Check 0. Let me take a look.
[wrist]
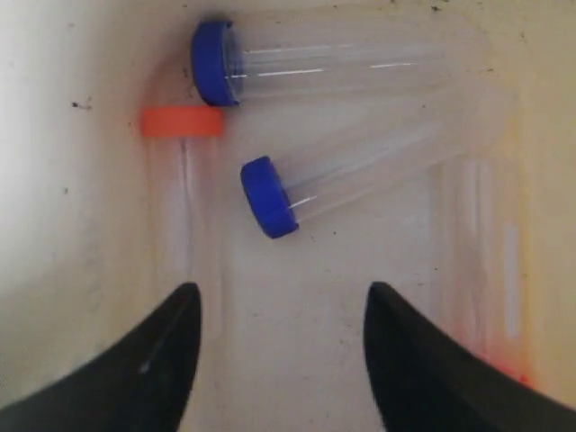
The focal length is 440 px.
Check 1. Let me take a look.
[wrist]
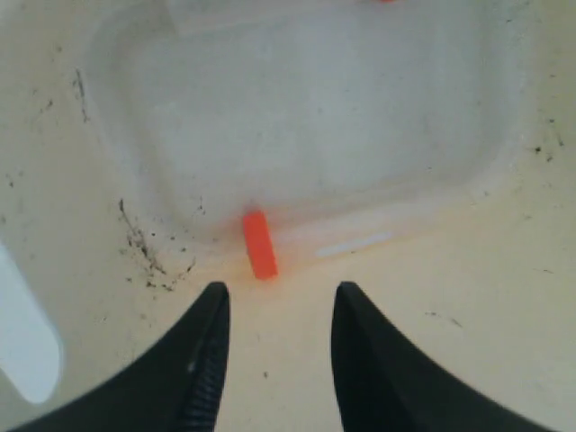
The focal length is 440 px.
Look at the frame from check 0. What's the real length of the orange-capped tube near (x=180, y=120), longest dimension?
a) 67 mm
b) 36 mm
b
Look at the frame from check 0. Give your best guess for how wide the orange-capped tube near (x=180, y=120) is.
14 mm
